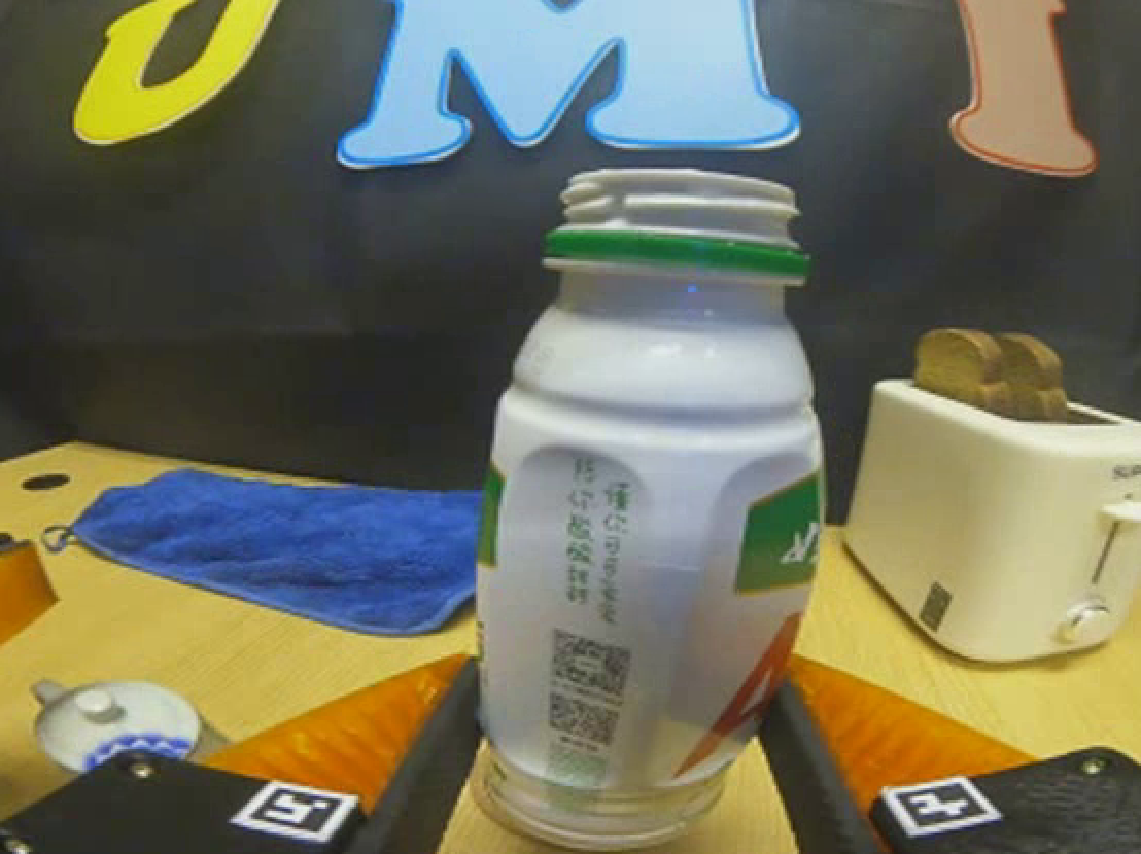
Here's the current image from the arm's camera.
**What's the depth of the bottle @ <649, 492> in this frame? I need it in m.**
Roughly 0.087 m.

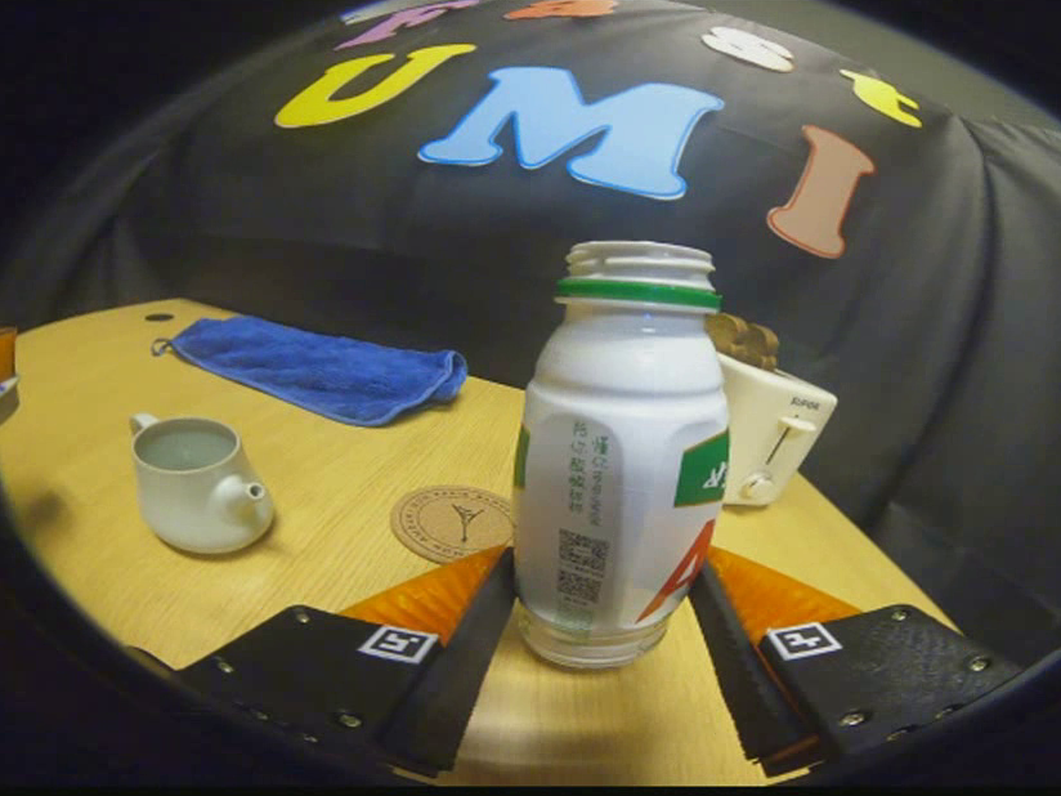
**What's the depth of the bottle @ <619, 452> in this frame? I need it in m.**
Roughly 0.089 m.

